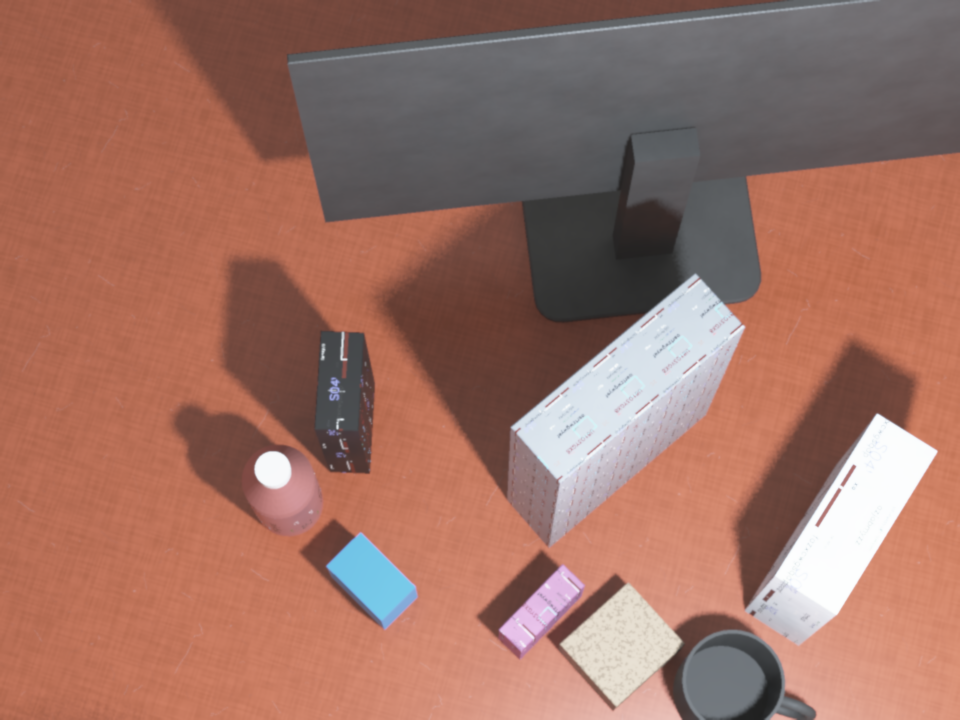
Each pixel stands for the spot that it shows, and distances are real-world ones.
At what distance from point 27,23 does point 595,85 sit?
710 mm

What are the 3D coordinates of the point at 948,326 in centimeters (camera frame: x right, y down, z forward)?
(44.9, -3.2, 199.0)

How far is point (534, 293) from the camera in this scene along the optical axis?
199.0 centimetres

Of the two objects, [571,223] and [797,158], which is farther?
[571,223]

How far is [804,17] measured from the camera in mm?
1548

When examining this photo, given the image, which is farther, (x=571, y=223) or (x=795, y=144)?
(x=571, y=223)

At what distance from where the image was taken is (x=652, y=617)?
73.60 inches

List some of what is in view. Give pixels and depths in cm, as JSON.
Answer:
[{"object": "block", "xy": [372, 581], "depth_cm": 186.4}]

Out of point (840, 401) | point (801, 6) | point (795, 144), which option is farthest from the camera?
point (840, 401)

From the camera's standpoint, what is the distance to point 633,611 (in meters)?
1.871

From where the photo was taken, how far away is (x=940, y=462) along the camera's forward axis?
1956mm

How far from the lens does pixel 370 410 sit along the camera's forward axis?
1.923m

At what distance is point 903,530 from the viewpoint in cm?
194.0

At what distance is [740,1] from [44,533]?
2.813ft

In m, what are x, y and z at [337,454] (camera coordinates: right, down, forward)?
(-0.129, 0.085, 1.875)

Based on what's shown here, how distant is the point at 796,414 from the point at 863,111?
338mm

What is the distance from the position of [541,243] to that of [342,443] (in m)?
0.312

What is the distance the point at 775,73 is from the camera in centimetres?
165.0
